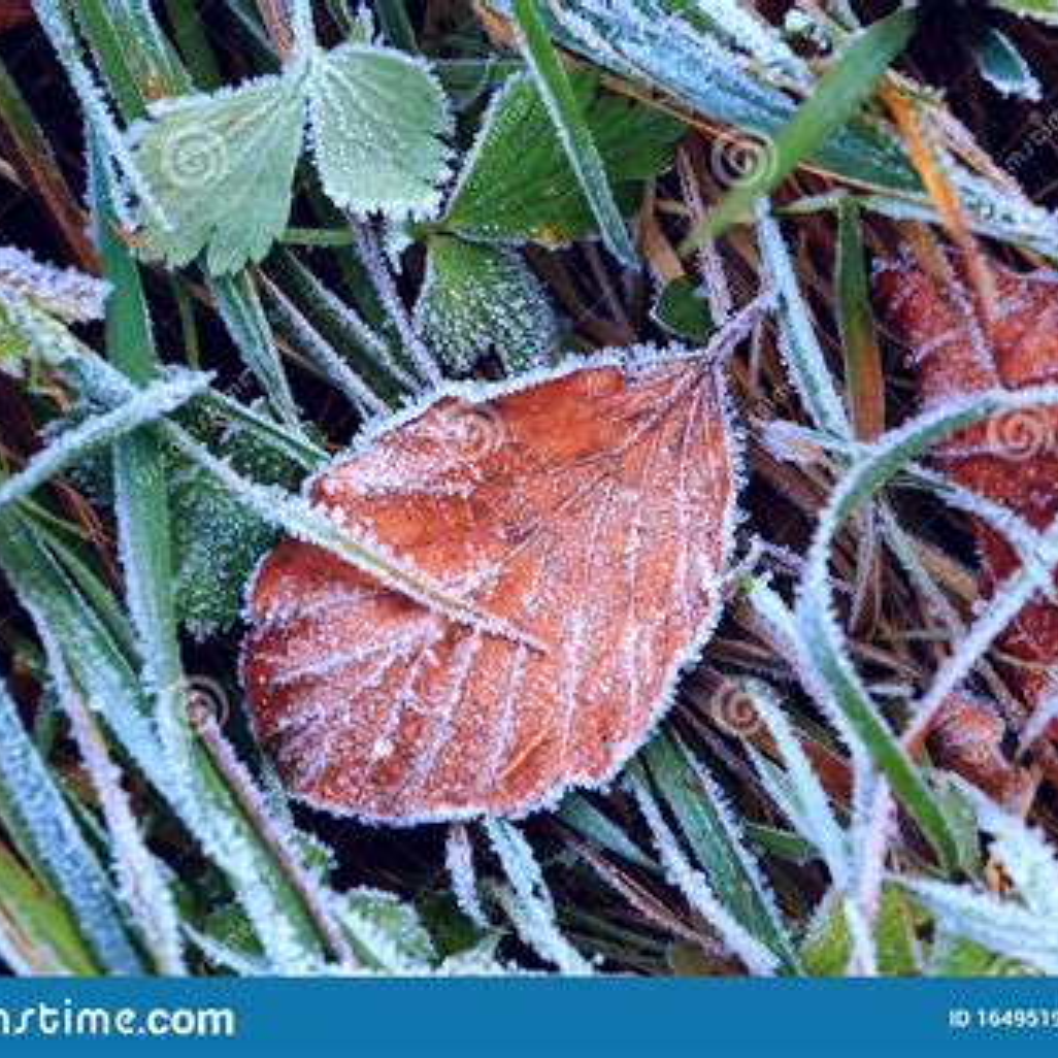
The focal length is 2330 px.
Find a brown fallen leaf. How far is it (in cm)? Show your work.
Position in the image: (527, 555)
Endpoints: (292, 784), (719, 394)
Apparent size = √((719 - 292)² + (784 - 394)²) = 578 px
Real size ≈ 6.7 cm
Depth = focal length × real size / apparent size = 2330 × 6.7 / 578 = 27.0 cm
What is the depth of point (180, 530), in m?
0.271
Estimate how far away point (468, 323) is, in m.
0.279
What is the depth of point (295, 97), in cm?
27.3
